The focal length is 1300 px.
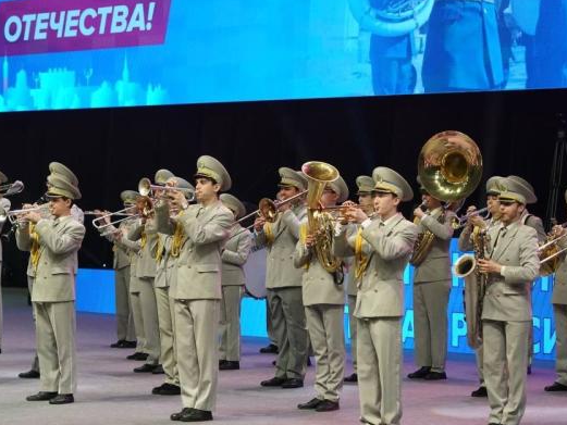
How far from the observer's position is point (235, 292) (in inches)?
451

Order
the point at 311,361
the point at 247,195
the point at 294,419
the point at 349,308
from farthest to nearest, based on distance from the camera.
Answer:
the point at 247,195 > the point at 311,361 > the point at 349,308 > the point at 294,419

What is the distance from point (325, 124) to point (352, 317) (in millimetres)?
7045

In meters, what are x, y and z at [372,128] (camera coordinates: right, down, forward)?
(0.99, -0.93, 14.53)

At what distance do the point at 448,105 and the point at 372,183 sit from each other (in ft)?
13.9

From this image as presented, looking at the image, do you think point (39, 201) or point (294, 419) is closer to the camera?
point (294, 419)

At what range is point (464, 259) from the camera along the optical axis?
7.76 metres

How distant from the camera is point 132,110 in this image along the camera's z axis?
55.8 feet

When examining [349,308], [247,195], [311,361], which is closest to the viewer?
[349,308]

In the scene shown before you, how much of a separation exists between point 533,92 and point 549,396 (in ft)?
14.0

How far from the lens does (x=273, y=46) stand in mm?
13111

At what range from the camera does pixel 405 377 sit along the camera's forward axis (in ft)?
34.8

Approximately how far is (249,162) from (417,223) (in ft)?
19.4

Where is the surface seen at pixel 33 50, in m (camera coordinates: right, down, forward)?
(-2.92, -1.89, 15.12)

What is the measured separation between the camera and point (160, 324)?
10116 millimetres

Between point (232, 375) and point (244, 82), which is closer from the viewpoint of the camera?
point (232, 375)

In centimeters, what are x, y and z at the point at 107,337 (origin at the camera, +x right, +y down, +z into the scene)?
(-182, 129, 1339)

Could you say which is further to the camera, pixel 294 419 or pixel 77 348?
pixel 77 348

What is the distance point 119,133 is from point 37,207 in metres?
8.10

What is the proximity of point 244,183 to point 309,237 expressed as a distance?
721cm

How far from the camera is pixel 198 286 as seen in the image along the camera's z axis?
8.24 m

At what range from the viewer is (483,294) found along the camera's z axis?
793 cm

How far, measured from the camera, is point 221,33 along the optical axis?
13.5 meters
